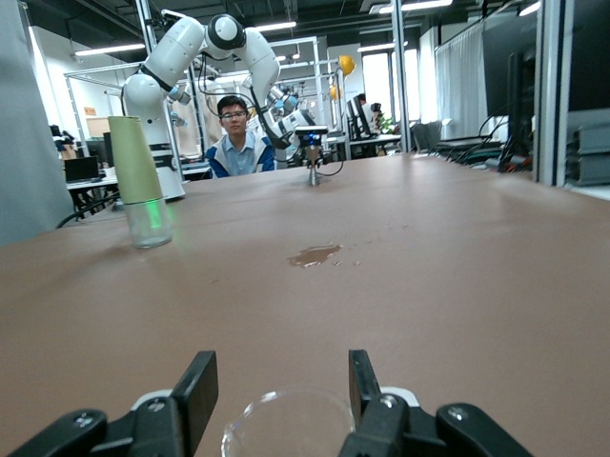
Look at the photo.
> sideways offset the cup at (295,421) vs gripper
right: 0.4 centimetres
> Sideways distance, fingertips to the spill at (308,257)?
right: 1.6 centimetres
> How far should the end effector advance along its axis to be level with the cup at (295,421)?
~5.2 centimetres
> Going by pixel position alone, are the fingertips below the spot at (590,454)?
no
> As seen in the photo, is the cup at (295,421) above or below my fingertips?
below
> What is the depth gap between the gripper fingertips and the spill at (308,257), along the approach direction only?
~35.0 centimetres
